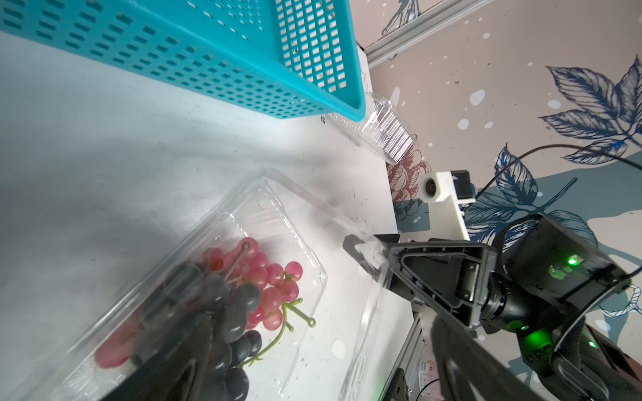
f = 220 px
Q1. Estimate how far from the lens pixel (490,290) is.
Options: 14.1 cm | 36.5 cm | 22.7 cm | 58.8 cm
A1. 22.7 cm

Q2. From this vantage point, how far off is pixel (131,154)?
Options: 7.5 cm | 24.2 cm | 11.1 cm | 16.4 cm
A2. 16.4 cm

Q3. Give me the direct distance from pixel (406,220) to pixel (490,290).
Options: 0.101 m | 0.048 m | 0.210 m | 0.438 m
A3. 0.438 m

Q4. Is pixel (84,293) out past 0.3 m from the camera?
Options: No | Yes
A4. No

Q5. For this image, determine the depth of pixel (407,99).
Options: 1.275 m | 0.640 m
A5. 0.640 m

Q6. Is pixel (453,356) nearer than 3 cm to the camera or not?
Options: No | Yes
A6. No

